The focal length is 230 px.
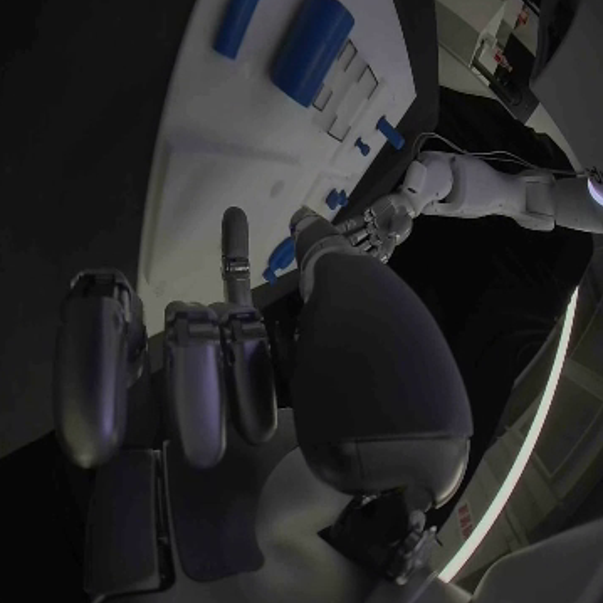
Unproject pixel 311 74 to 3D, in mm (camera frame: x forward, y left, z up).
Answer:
(114, -9, 114)

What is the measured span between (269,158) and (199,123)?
0.074 m

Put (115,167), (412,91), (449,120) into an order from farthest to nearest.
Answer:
(449,120), (412,91), (115,167)

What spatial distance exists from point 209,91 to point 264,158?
7.2 centimetres

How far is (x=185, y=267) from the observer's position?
0.631 ft

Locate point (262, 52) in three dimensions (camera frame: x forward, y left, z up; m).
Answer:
(0.108, 0.022, 0.128)

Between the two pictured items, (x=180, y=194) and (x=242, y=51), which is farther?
(x=180, y=194)

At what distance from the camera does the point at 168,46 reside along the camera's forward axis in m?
0.071

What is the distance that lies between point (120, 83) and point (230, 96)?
0.071 meters

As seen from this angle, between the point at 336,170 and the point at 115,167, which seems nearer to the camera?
the point at 115,167

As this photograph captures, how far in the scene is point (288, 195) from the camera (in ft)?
0.816

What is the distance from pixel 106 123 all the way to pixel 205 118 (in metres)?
0.062

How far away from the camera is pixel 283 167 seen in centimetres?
19.7

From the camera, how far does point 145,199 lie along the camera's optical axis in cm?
13.0

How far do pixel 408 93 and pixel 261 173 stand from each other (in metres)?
0.299

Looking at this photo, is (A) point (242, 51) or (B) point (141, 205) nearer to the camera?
(A) point (242, 51)

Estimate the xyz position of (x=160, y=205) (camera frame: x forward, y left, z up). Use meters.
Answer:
(0.124, 0.093, 0.050)

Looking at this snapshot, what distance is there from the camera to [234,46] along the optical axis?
8.4 cm

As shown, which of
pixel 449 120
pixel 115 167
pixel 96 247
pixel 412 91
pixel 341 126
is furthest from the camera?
pixel 449 120

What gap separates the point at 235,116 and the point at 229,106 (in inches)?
0.41

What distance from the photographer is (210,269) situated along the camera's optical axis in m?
0.253

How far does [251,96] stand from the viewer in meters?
0.129

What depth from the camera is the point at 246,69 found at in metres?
0.110
